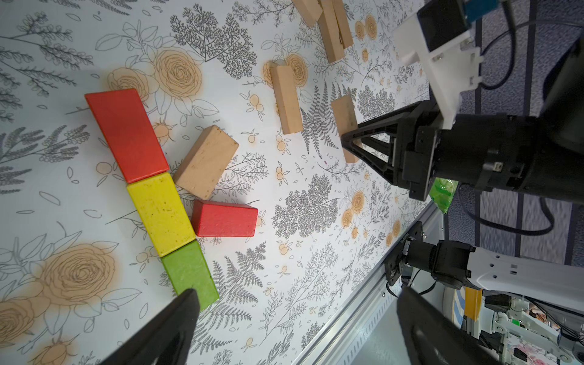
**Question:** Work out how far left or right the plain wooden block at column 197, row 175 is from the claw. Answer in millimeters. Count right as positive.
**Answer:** -84

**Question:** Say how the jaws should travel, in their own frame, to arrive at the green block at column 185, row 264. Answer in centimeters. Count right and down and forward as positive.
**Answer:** (-9.4, 5.1, 6.4)

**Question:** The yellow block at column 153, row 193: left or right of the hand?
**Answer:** left

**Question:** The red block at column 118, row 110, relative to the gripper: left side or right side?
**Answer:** left

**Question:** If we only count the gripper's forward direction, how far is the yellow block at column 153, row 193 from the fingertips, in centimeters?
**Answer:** 7.5

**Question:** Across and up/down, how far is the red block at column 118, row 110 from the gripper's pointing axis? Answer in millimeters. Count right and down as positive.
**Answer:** (-123, -65)

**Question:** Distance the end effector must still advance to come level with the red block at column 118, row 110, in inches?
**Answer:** 3.4

